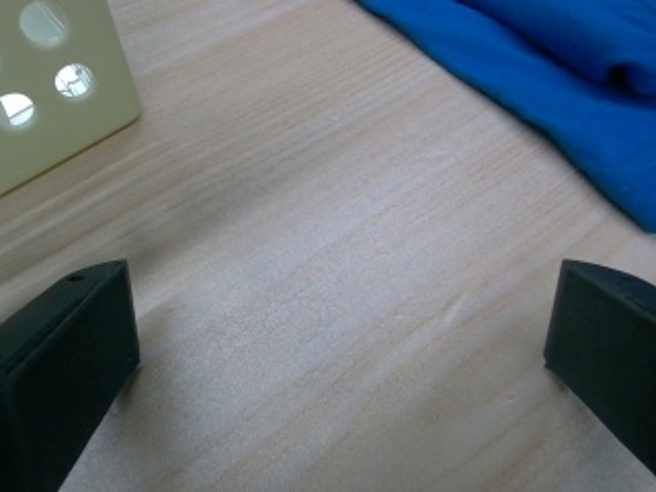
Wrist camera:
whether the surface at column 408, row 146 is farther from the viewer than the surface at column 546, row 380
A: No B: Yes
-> B
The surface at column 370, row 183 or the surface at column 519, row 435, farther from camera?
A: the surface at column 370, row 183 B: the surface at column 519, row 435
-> A
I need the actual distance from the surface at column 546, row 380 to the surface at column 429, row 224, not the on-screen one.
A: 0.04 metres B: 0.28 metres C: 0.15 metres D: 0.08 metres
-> A
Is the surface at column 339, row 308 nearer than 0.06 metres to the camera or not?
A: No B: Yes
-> A
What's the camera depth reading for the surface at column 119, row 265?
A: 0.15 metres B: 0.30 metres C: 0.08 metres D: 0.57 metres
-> C
